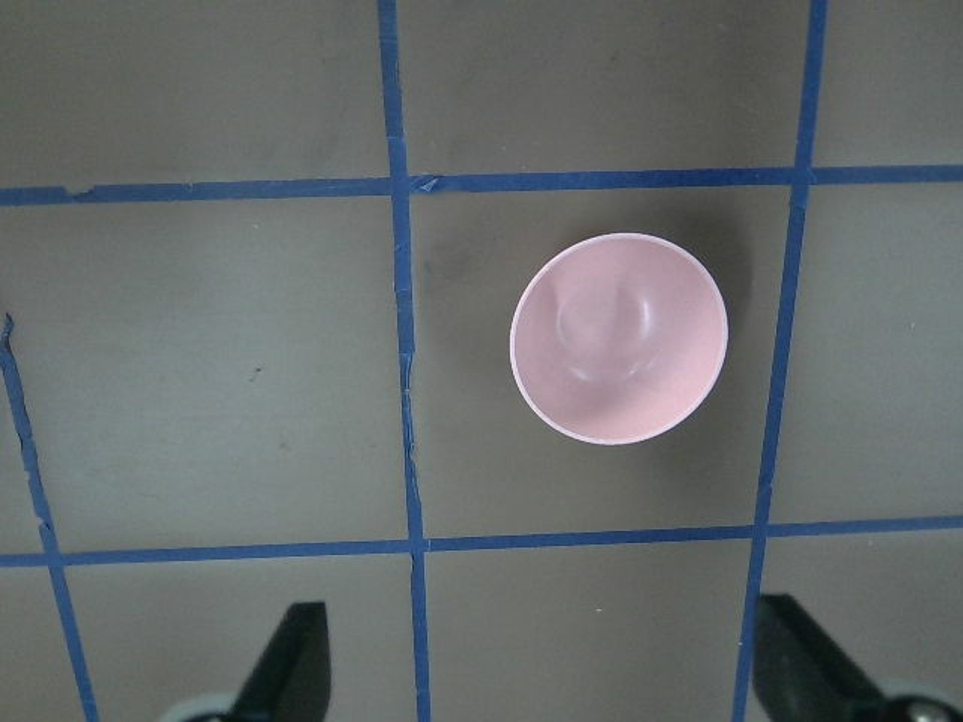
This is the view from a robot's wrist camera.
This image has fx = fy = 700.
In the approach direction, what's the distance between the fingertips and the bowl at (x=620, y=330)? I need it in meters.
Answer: 0.28
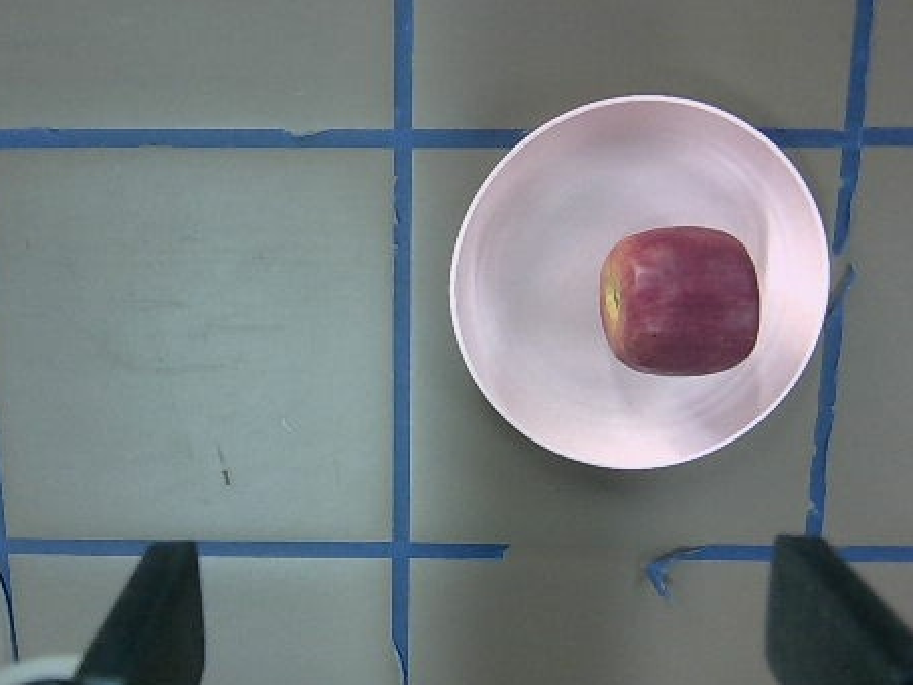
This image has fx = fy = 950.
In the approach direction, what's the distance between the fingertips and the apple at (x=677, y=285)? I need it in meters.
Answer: 0.29
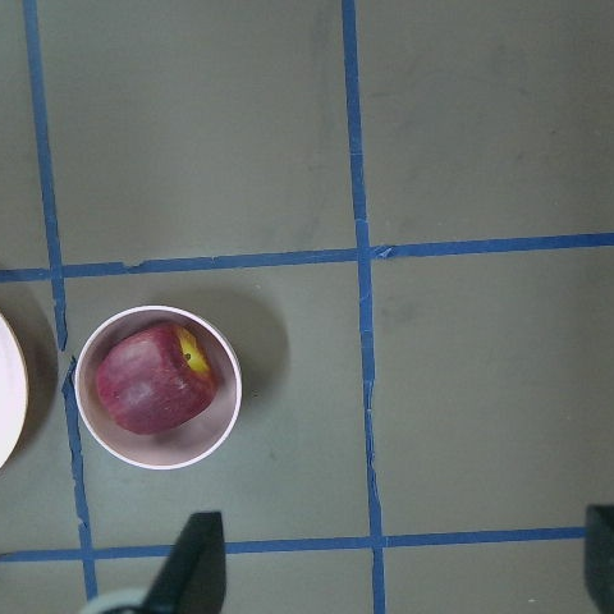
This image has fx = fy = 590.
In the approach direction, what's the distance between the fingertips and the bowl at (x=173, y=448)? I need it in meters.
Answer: 0.27
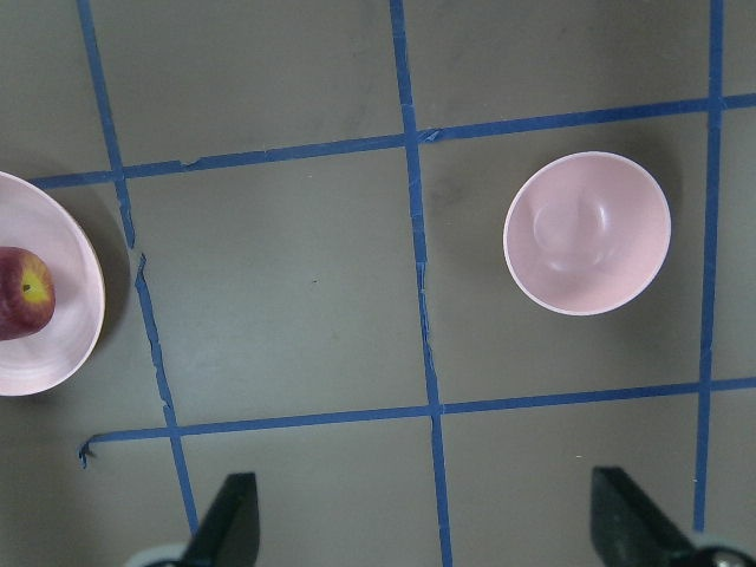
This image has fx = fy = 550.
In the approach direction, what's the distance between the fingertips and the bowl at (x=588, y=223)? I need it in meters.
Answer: 0.29
